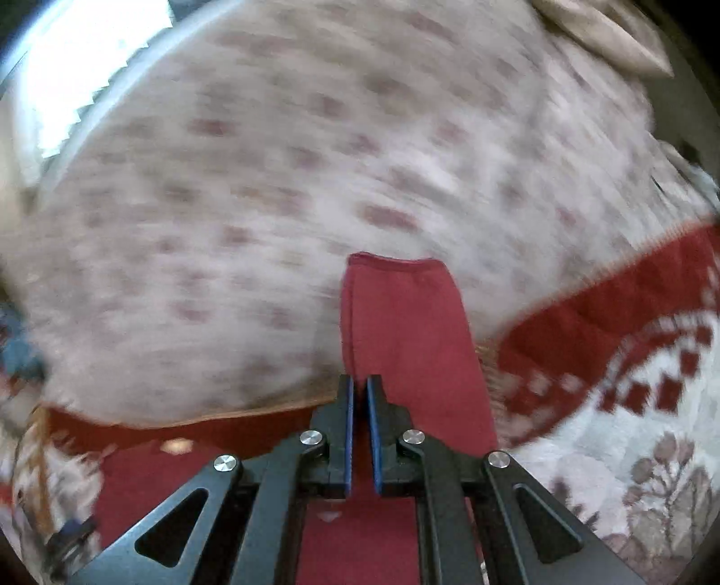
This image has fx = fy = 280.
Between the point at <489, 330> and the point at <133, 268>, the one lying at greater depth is the point at <133, 268>.
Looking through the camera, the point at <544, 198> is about 0.214 metres away.
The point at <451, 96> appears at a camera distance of 0.218 metres.
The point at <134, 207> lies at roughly 0.265 metres from the camera.
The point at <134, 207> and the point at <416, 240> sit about 0.362 metres from each other.
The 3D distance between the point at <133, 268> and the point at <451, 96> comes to 0.455 metres.
